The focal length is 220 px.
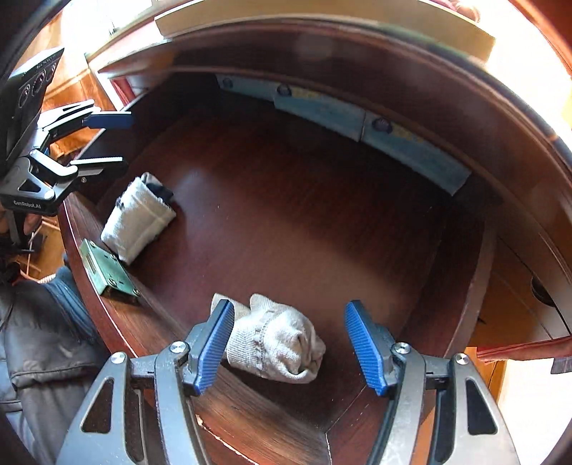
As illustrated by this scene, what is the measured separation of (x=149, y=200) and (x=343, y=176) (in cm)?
19.5

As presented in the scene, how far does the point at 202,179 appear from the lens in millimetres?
225

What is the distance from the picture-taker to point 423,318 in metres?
0.144

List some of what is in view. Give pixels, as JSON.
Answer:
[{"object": "greenish lock plate", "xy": [104, 268]}]

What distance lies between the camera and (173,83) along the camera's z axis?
0.226 metres

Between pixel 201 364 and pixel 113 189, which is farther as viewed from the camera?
pixel 113 189

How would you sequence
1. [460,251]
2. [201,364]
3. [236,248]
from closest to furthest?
[201,364] < [460,251] < [236,248]

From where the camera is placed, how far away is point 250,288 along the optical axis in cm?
18.3

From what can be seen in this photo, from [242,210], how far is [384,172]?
156 mm

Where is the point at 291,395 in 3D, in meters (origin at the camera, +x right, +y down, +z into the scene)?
(0.000, 0.118, 0.153)

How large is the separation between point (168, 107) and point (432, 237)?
39.1 cm

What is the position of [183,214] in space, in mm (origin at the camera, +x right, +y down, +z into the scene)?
(-112, -38, 211)

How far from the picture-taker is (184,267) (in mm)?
191

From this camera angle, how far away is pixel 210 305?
179 mm

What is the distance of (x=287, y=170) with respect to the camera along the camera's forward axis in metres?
0.223

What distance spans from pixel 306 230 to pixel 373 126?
0.142 metres

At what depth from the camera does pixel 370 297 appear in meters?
0.177

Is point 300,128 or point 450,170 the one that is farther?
point 300,128
